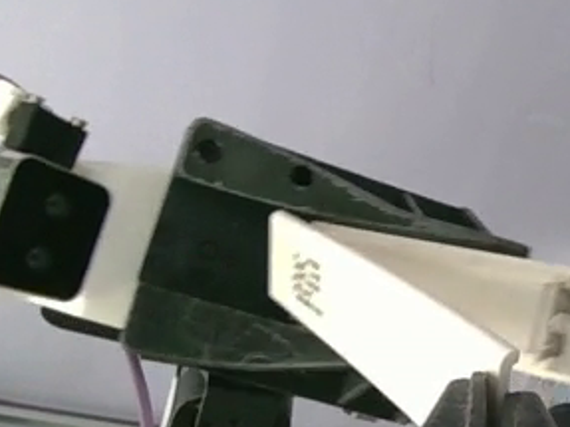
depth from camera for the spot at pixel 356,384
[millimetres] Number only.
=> 289
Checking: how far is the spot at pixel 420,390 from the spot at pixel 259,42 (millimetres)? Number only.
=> 572
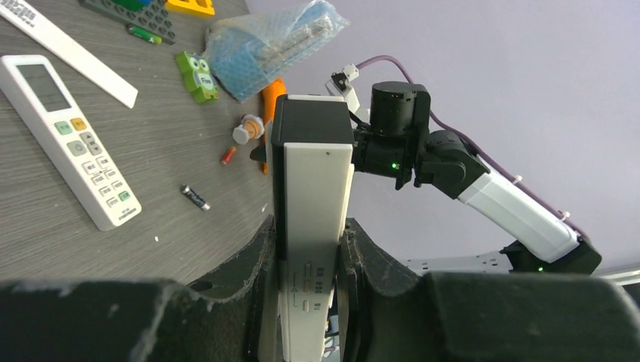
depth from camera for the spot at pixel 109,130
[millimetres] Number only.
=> 320
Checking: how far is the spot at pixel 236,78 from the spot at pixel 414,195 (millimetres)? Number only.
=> 514
